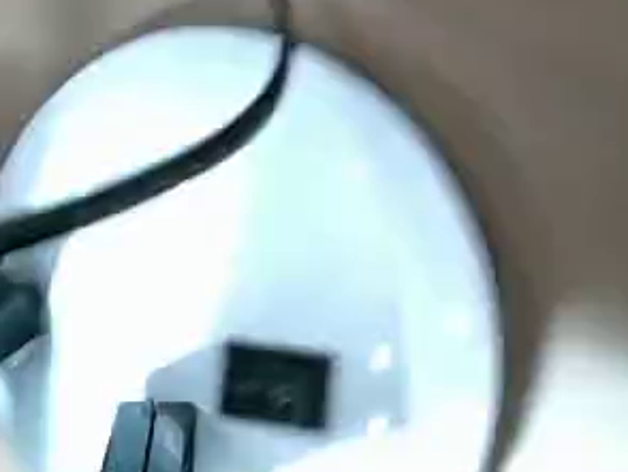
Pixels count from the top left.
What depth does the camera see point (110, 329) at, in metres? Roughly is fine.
roughly 0.19 m
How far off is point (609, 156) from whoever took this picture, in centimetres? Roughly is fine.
roughly 17 cm
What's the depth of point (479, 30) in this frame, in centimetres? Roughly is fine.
roughly 18 cm
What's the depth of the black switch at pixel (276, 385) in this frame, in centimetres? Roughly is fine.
roughly 18 cm
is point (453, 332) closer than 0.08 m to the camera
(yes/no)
no
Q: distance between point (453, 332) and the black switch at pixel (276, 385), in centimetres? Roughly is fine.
roughly 4 cm
